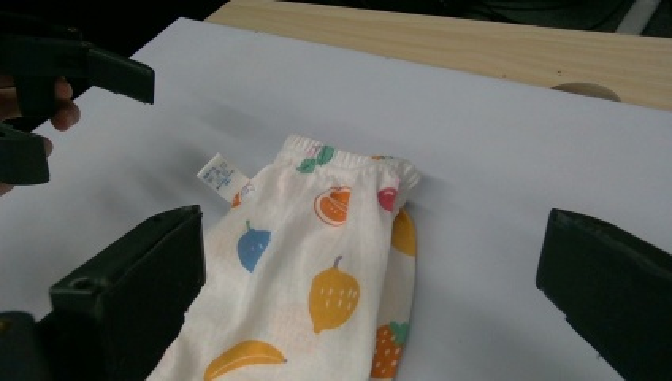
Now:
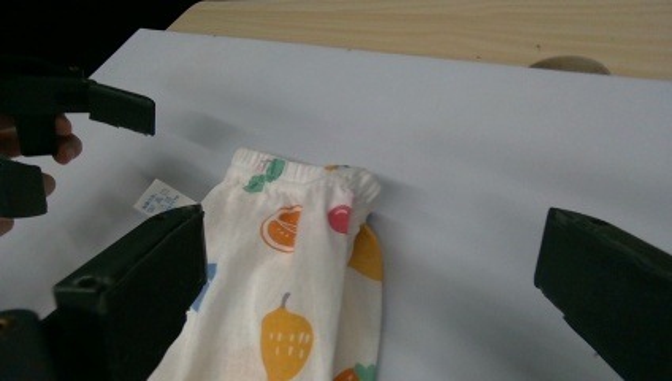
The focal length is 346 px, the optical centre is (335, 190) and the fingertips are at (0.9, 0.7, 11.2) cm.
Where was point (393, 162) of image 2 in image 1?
[428, 159]
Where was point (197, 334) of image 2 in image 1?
[253, 286]
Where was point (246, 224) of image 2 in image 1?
[298, 199]
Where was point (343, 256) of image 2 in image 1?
[389, 229]
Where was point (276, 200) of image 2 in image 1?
[326, 181]
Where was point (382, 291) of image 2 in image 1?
[415, 265]
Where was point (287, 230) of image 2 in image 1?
[336, 207]
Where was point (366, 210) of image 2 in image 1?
[407, 196]
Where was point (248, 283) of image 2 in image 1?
[297, 249]
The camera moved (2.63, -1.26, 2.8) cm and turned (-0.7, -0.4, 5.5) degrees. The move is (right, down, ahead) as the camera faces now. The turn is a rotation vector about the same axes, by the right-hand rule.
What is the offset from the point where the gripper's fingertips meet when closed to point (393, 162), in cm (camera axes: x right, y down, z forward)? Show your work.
In image 1: (428, 159)
Lens distortion: small
Without the rotation = (428, 159) rotated by (0.7, 0.4, -5.5) degrees = (427, 146)
Parallax in x = 427 - 393 = 34 px
Pixels from centre = 427 - 335 = 92 px
Depth = (focal length · move right - pixels from centre · move ahead) / parallax = (346 · 2.63 - 92 · 2.8) / 34 = (909.98 - 257.6) / 34 = 652.38 / 34 = 19.2 cm
Right of the camera = (x - centre x) · depth / focal length = (393 - 335) · 19.2 / 346 = 3.2 cm
Down from the camera = (y - centre y) · depth / focal length = (162 - 190) · 19.2 / 346 = -1.6 cm
From the fingertips = (right, down, depth) - fingertips = (3.2, -1.6, 19.2) - (0.9, 0.7, 11.2) = (2.3, -2.3, 8.0) cm
Between the fingers? no
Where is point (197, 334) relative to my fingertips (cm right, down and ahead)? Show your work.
In image 1: (253, 286)
Lens distortion: small
Without the rotation = (253, 286) rotated by (0.7, 0.4, -5.5) degrees = (265, 289)
Parallax in x = 265 - 197 = 68 px
Pixels from centre = 265 - 335 = -70 px
Depth = (focal length · move right - pixels from centre · move ahead) / parallax = (346 · 2.63 - (-70) · 2.8) / 68 = (909.98 - (-196)) / 68 = 1105.98 / 68 = 16.3 cm
Right of the camera = (x - centre x) · depth / focal length = (197 - 335) · 16.3 / 346 = -6.5 cm
Down from the camera = (y - centre y) · depth / focal length = (334 - 190) · 16.3 / 346 = 6.8 cm
From the fingertips = (right, down, depth) - fingertips = (-6.5, 6.8, 16.3) - (0.9, 0.7, 11.2) = (-7.4, 6.1, 5.1) cm
Between the fingers? no
